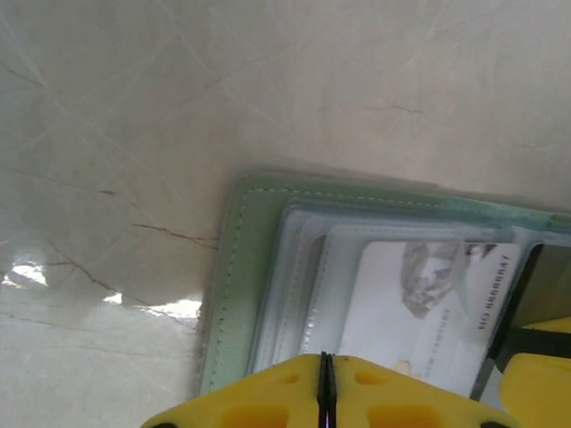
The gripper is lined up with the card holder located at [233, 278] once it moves 1in left and 0in up.
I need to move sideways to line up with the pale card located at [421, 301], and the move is 1in right.
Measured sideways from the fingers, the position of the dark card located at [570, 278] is 3in right.
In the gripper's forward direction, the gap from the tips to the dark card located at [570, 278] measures 2in.
